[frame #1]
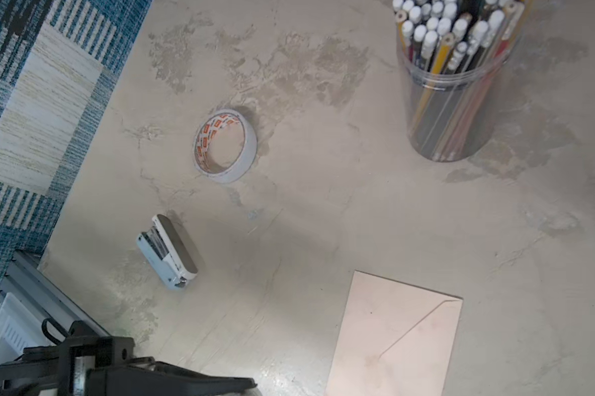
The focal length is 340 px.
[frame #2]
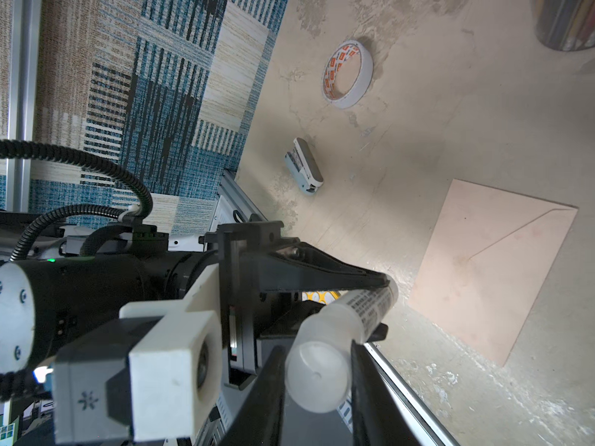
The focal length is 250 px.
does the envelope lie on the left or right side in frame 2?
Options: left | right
right
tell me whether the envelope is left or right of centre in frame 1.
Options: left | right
right
